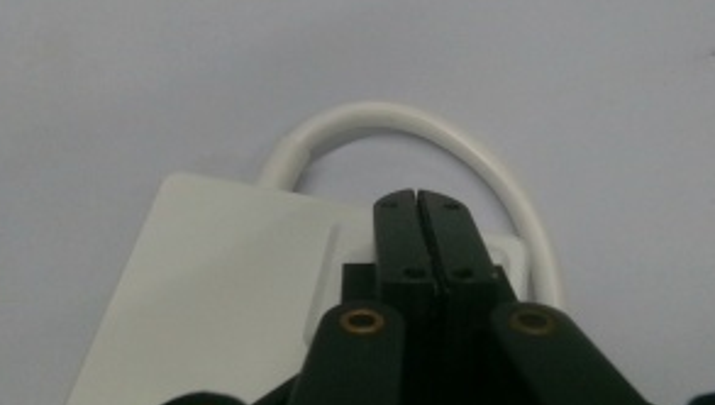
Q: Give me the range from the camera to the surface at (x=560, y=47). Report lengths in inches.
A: From where the picture was taken, the surface at (x=560, y=47) is about 6.6 inches away.
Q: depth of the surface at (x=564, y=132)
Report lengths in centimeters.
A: The surface at (x=564, y=132) lies at roughly 15.4 centimeters from the camera.
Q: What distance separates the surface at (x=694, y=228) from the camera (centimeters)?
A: The z-distance from the camera to the surface at (x=694, y=228) is 14.0 centimeters.
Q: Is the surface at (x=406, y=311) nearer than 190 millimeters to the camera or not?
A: Yes
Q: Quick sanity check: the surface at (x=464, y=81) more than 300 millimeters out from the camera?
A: No
